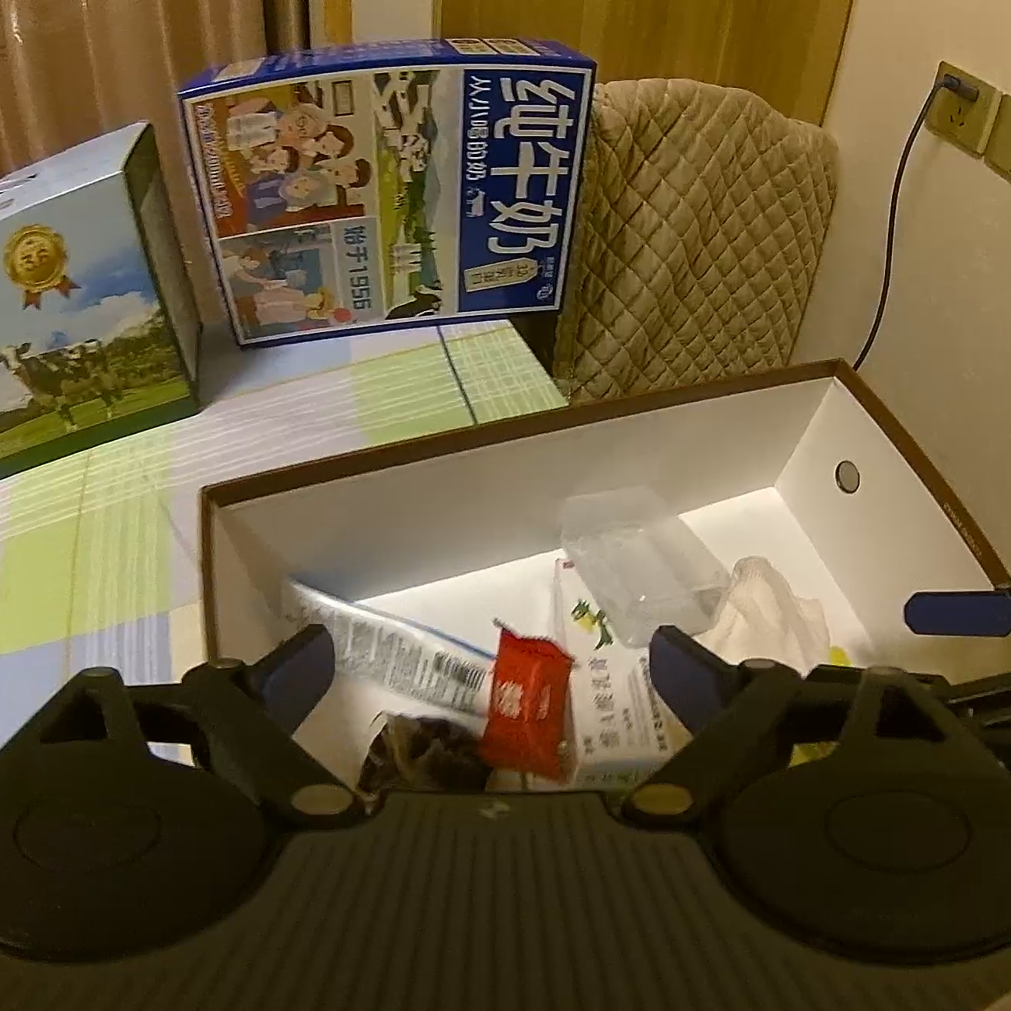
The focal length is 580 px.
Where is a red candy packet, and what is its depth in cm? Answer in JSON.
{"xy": [525, 704], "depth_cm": 22.6}
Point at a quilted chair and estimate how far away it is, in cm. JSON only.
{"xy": [696, 250], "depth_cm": 54.3}
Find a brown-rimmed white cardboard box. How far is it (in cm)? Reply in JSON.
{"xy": [813, 436], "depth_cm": 32.6}
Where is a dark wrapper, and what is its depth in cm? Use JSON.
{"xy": [422, 751], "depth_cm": 22.1}
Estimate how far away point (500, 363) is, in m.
0.441
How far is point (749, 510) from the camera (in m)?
0.362
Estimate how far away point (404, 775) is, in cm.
21.2
